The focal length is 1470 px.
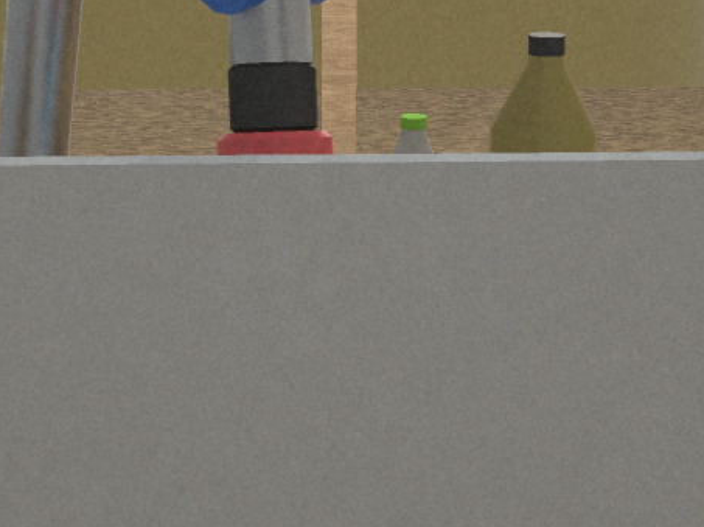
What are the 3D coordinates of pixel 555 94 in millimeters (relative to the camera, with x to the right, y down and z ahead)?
(166, -138, 1188)

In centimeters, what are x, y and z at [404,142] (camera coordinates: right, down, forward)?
(6.0, -13.7, 165.4)

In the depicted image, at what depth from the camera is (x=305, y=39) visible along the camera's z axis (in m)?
0.927

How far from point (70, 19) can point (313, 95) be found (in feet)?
0.766

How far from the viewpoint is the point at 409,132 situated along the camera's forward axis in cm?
165.3

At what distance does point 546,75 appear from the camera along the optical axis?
3.906 feet

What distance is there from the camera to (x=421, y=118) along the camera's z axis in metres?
1.648

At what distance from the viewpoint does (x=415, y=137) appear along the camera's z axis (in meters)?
1.651

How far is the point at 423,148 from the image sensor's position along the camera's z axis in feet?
5.425

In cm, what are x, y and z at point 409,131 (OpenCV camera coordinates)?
(6.5, -14.9, 165.2)

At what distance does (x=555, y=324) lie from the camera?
0.855 meters

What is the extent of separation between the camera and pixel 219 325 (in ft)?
2.764

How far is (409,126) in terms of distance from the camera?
5.409 ft
